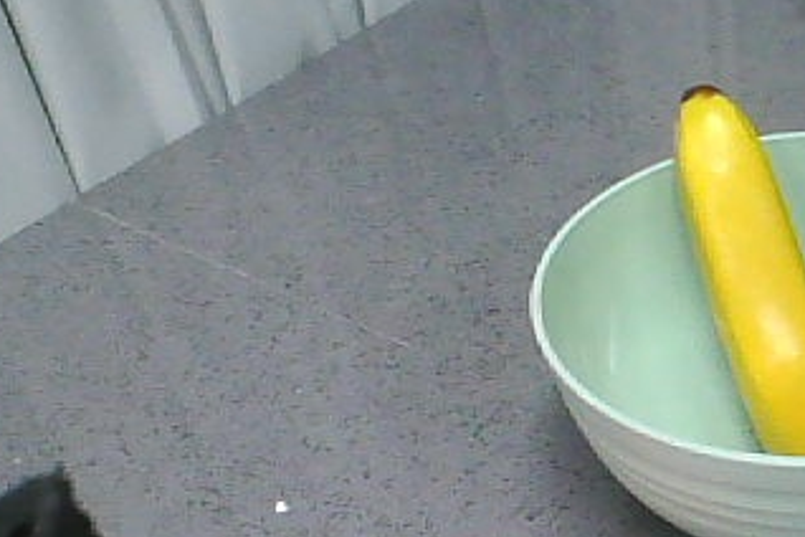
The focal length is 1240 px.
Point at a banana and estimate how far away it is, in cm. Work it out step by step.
Location: (796, 381)
Edge pixels: (710, 292), (804, 256)
Apparent size = √((804 - 710)² + (292 - 256)²) = 101 px
Real size ≈ 3.9 cm
Depth = focal length · real size / apparent size = 1240 · 3.9 / 101 = 47.9 cm
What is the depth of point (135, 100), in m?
0.819
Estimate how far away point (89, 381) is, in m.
0.636
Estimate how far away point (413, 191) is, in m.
0.735
